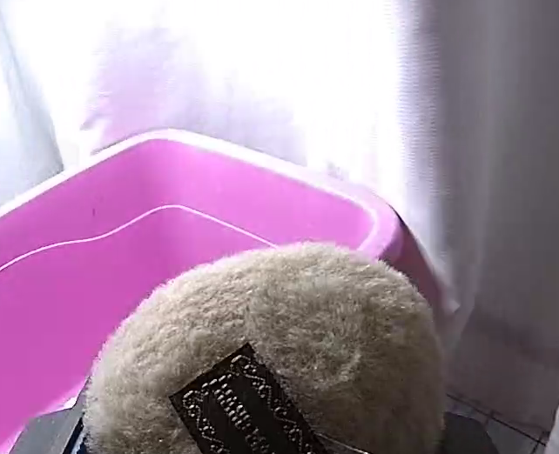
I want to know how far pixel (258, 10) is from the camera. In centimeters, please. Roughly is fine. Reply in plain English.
The depth of pixel (258, 10) is 37 centimeters.
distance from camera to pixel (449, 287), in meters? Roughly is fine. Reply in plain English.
Pixel (449, 287) has a depth from the camera of 0.29 meters.
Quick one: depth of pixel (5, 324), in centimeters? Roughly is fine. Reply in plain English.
In this image, the depth of pixel (5, 324) is roughly 37 centimeters.
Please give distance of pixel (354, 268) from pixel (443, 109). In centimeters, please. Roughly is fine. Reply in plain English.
A string stretched from pixel (354, 268) to pixel (443, 109) would measure 16 centimeters.
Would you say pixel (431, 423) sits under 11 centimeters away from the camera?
Yes.
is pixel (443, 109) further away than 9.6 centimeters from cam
Yes.
